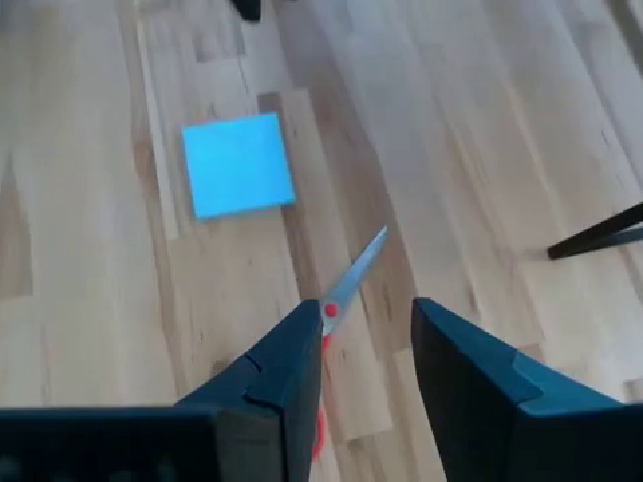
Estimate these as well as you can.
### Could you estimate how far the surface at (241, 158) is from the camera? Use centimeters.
33.7 centimeters

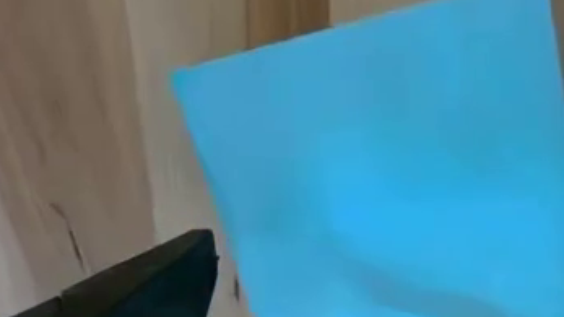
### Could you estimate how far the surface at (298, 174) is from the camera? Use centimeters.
10.4 centimeters

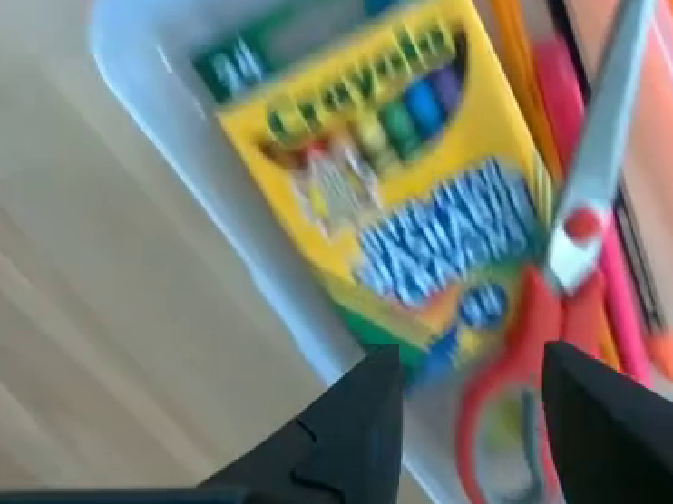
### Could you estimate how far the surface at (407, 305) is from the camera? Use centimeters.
17.1 centimeters

